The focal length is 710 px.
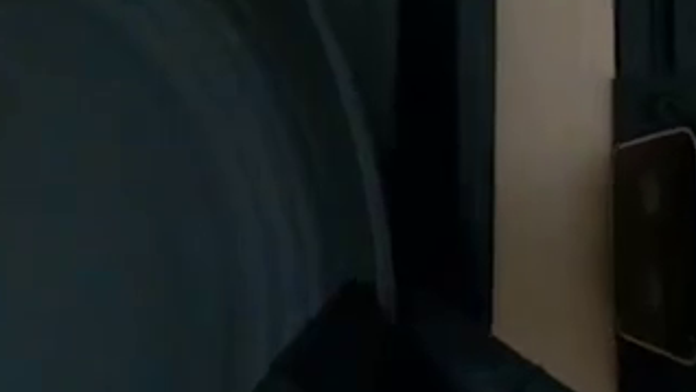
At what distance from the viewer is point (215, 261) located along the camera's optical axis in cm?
13.8

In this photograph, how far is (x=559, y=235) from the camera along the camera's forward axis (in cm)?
16.9

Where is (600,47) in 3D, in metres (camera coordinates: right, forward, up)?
(0.061, 0.174, 0.036)

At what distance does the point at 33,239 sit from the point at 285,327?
0.058 metres

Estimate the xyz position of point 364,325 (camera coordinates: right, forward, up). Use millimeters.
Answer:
(2, 88, -16)

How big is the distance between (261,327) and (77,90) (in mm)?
63

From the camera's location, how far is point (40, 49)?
14.8 centimetres

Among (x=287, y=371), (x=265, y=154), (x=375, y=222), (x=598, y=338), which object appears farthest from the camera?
(x=598, y=338)

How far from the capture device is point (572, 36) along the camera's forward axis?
17.5cm

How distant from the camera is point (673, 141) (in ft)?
0.427

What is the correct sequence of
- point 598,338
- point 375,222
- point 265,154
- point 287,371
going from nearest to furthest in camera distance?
1. point 287,371
2. point 375,222
3. point 265,154
4. point 598,338

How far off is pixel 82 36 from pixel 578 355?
13.2 cm

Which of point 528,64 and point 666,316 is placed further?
point 528,64

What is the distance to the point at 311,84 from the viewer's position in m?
0.123

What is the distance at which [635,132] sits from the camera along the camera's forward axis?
0.545 ft

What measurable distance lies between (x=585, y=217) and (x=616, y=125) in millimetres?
23

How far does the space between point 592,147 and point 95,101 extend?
4.48 inches

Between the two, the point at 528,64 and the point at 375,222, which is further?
the point at 528,64

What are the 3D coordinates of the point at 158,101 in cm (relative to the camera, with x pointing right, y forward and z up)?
(-3.8, 14.1, 1.9)

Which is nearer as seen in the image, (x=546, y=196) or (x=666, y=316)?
(x=666, y=316)

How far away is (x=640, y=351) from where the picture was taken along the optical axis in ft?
0.526

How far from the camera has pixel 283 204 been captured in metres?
0.131

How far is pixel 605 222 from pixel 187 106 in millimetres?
99
